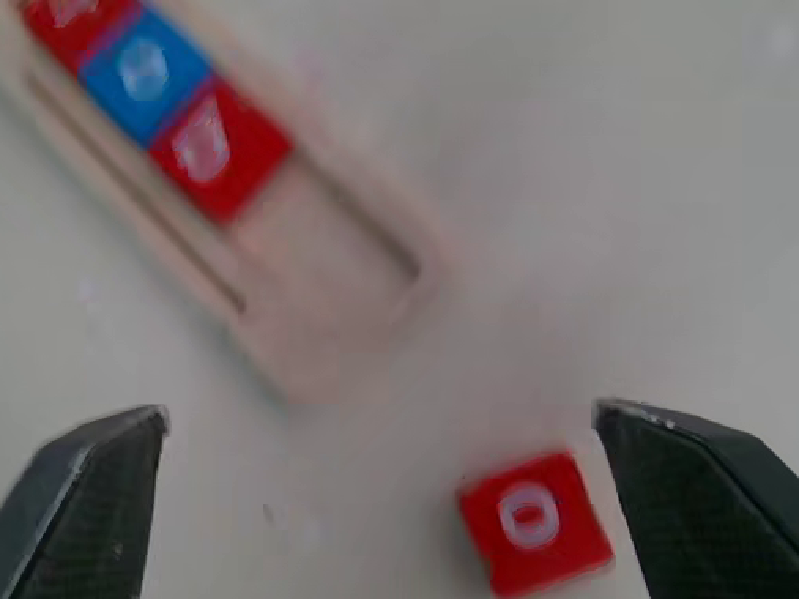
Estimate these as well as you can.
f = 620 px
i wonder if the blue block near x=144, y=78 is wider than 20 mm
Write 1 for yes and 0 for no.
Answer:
1
